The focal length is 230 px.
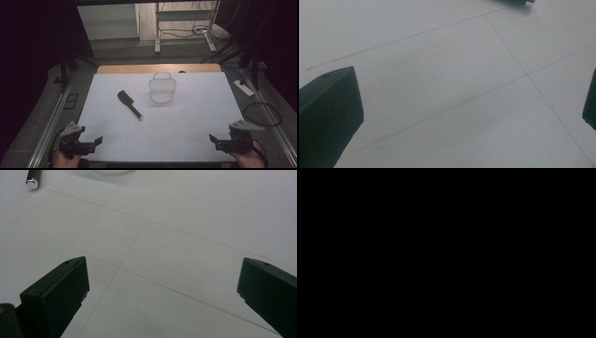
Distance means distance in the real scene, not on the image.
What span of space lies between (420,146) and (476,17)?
0.165 meters

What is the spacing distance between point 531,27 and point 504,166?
0.558ft

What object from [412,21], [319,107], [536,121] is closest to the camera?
[319,107]

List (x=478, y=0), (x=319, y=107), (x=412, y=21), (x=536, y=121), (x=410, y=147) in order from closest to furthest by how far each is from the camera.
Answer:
(x=319, y=107) < (x=410, y=147) < (x=536, y=121) < (x=412, y=21) < (x=478, y=0)

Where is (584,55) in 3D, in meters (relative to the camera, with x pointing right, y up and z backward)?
(0.161, 0.034, -0.258)

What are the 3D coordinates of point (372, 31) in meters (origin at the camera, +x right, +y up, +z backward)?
(-0.080, 0.055, -0.246)

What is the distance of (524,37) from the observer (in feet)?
0.859

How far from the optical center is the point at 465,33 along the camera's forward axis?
25.7 centimetres

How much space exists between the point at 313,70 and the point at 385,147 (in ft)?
0.336

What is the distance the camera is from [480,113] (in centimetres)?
21.1

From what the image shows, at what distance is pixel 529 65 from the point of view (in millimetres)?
243

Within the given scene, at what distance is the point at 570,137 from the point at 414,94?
0.509 feet

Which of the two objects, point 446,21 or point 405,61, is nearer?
point 405,61

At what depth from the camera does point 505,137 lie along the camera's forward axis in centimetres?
20.2

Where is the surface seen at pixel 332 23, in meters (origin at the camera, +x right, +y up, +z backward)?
(-0.121, 0.064, -0.247)

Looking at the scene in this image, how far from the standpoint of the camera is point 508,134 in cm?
20.3

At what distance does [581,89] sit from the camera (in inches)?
9.23

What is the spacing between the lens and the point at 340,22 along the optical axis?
0.249 metres

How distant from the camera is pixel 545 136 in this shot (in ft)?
0.675

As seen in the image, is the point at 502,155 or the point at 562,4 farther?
the point at 562,4

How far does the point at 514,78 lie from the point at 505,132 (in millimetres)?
61

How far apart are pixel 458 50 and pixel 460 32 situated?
0.025 meters

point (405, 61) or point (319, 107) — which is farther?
point (405, 61)
